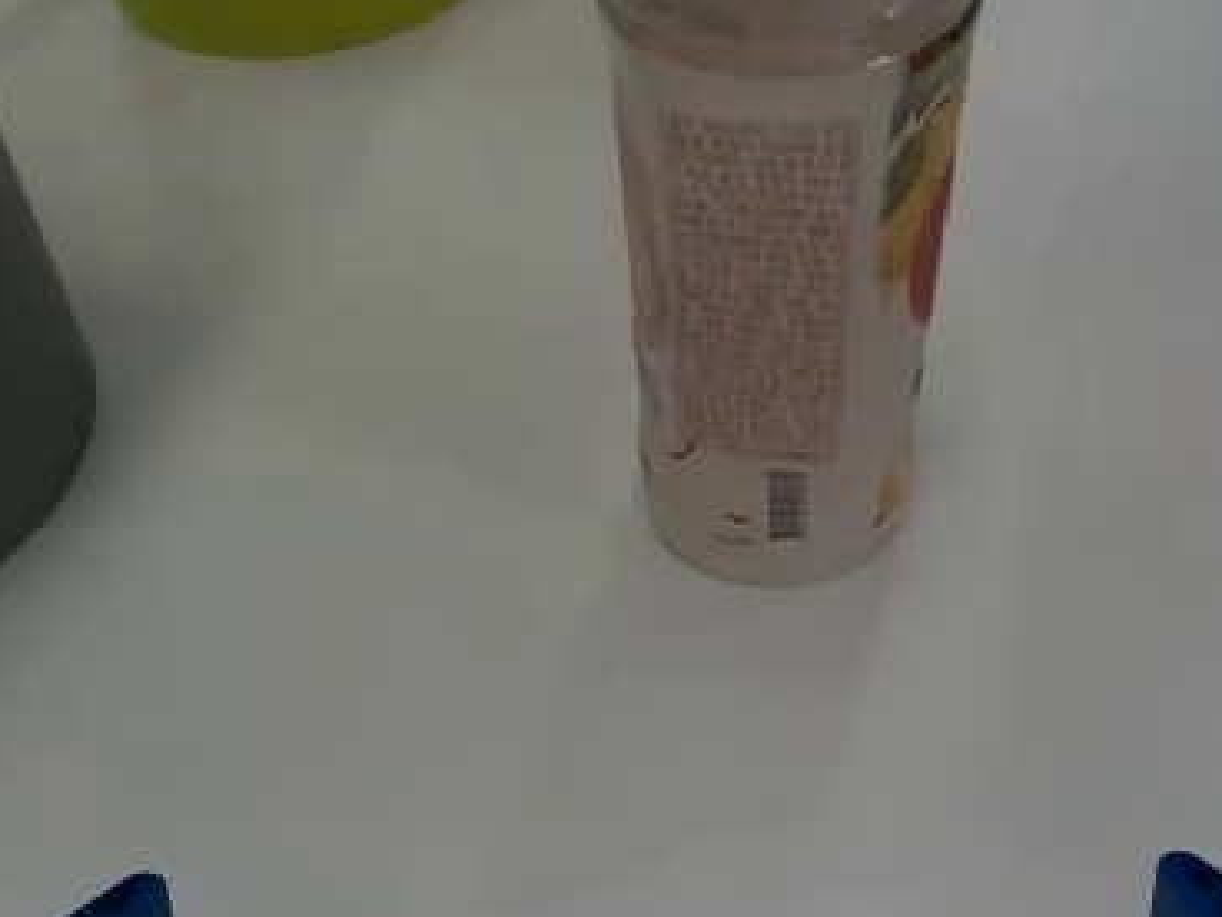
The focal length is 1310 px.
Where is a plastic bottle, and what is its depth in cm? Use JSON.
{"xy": [785, 94], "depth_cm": 21.3}
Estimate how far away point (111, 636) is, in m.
0.304
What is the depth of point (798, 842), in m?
0.269
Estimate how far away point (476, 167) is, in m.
0.412
